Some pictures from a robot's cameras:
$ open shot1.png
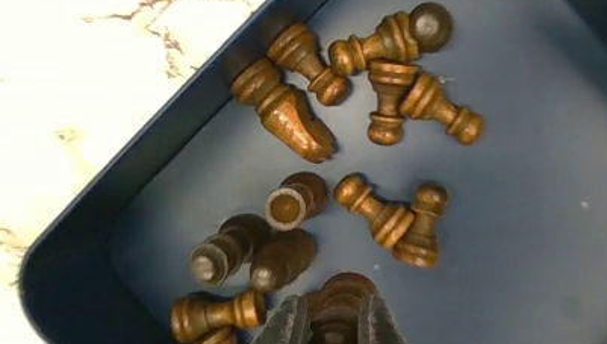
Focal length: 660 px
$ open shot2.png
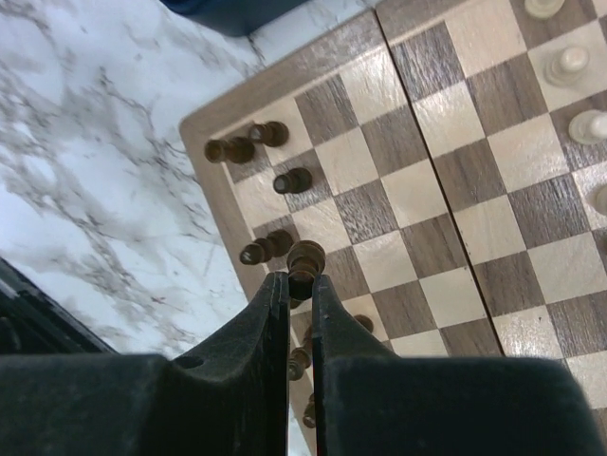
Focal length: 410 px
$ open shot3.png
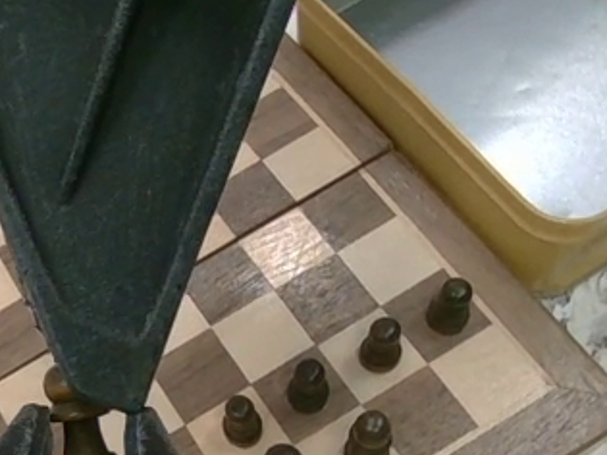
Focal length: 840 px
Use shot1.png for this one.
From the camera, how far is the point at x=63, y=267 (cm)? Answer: ~21.8 cm
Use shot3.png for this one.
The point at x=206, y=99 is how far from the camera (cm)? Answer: ~13.6 cm
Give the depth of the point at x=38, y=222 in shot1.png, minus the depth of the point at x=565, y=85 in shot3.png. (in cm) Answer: -16.9 cm
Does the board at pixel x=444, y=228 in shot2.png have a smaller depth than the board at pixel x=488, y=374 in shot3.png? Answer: yes
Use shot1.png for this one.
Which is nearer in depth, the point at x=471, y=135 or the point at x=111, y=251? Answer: the point at x=471, y=135
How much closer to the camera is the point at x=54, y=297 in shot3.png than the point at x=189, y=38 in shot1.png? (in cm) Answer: 11.2 cm
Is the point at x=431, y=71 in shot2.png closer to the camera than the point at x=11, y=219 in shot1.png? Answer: yes
